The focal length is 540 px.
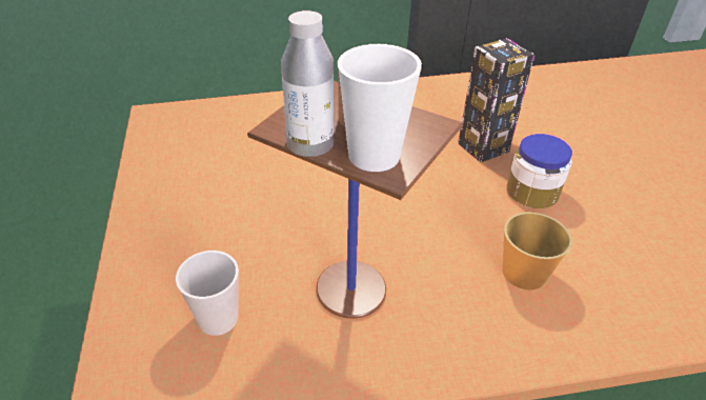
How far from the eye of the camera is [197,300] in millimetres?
653

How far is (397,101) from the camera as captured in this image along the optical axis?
0.48m

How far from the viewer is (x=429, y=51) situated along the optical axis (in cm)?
210.3

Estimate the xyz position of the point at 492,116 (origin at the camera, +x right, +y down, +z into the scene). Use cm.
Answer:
(24.1, -14.5, 94.3)

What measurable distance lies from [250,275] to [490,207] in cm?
41.4

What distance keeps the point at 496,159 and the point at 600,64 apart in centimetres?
48.0

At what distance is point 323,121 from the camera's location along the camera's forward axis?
530mm

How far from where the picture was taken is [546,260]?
733 mm

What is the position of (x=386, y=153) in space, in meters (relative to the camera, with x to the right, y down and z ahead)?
(0.032, -0.045, 0.520)

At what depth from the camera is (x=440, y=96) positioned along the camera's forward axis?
1.18 metres

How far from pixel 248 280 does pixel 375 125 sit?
1.296ft

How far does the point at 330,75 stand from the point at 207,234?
44.9 cm

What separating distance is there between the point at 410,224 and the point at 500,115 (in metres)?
0.26

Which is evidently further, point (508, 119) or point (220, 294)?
point (508, 119)

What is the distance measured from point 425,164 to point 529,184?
1.320ft

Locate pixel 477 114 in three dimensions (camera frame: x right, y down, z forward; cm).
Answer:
(22.0, -15.3, 97.0)

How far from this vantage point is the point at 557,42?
219.0 centimetres

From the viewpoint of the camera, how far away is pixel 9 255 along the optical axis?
1725mm

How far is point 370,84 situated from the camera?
45.9 centimetres
